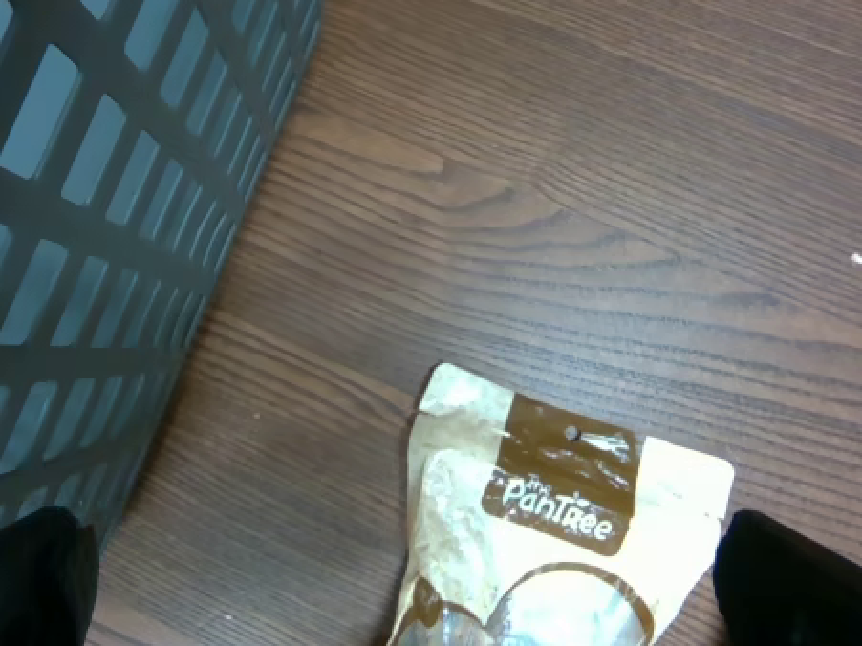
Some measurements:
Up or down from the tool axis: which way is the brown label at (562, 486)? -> It's down in the gripper's frame.
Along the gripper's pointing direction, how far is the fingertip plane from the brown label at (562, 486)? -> About 16.6 cm, forward only.
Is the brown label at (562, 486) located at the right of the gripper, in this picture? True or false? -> true
